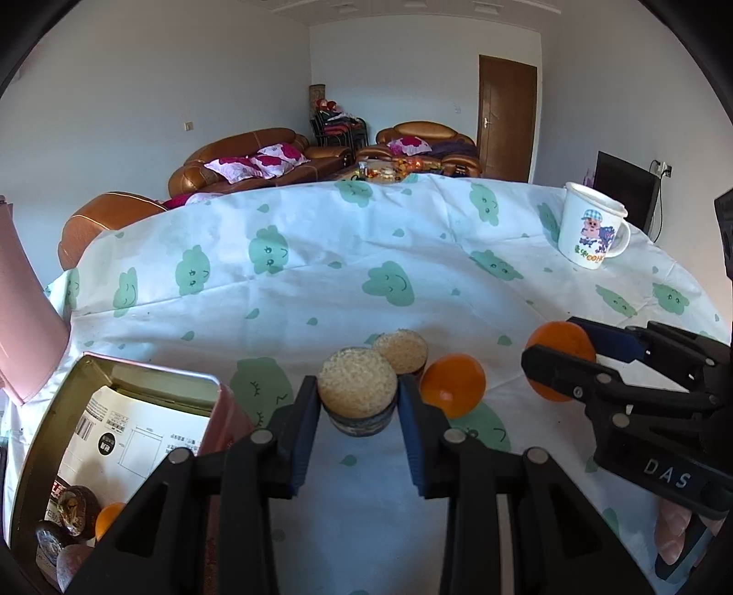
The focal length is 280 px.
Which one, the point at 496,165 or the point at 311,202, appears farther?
the point at 496,165

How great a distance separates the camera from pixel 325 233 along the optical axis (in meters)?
0.303

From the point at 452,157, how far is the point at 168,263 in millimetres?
3382

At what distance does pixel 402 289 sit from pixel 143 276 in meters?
0.291

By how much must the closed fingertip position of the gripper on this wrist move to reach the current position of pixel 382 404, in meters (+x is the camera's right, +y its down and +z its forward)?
(0.010, 0.001, -0.026)

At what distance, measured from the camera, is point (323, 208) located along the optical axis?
301 millimetres

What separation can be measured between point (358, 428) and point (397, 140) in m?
3.735

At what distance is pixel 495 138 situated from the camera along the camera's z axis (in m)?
3.200

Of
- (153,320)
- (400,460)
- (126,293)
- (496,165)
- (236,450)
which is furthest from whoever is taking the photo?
(496,165)

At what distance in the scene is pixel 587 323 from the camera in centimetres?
12.6

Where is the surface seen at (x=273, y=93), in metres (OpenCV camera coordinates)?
(-1.122, -2.909, 2.725)

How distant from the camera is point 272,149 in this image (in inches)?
98.02

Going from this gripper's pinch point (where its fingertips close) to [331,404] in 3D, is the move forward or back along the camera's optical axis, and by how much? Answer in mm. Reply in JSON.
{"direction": "back", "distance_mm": 25}

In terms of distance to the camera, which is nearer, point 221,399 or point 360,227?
point 221,399

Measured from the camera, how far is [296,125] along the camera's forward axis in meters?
3.320

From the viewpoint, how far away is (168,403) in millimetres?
154

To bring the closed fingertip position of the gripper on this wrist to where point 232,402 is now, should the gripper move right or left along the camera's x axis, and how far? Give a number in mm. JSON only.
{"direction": "left", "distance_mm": 60}

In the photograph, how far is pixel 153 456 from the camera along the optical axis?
12.4 centimetres

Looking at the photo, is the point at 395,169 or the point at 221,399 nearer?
the point at 221,399

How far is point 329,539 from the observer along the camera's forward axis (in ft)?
0.328

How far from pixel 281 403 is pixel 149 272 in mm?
240

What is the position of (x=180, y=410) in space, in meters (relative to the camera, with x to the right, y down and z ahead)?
(-0.118, 0.064, 0.151)

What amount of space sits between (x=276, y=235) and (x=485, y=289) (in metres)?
0.223

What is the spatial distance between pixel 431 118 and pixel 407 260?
4.213 meters

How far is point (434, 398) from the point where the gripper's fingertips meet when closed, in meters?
0.043

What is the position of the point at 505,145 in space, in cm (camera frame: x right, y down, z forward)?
(220.1, -250.5, 321.1)

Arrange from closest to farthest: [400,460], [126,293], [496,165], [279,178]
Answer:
[400,460] → [126,293] → [279,178] → [496,165]
